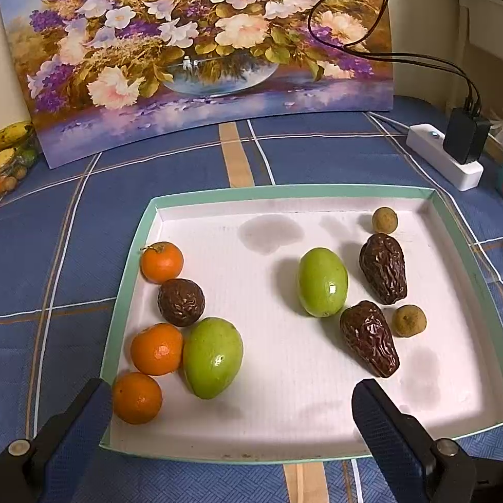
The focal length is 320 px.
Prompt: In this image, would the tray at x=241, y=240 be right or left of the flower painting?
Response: right

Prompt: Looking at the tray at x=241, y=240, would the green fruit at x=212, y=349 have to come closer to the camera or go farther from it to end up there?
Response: farther

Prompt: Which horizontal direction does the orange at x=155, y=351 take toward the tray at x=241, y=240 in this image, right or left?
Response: right

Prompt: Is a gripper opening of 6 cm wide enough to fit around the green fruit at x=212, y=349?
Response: Yes

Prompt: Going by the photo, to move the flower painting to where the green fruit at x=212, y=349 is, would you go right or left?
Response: right

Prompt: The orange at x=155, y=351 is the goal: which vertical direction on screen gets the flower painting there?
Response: down

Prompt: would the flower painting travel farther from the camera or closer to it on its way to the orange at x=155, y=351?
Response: closer

